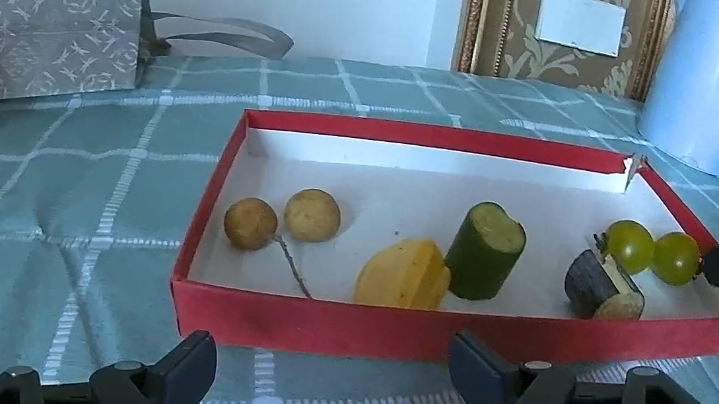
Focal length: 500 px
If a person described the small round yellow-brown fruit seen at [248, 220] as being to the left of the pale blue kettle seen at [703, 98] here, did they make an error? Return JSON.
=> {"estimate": "no"}
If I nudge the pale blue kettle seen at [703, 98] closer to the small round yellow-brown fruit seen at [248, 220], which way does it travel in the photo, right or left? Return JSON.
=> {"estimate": "left"}
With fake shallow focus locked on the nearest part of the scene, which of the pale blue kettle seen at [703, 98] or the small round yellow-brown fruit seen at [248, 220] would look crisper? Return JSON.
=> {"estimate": "the small round yellow-brown fruit"}
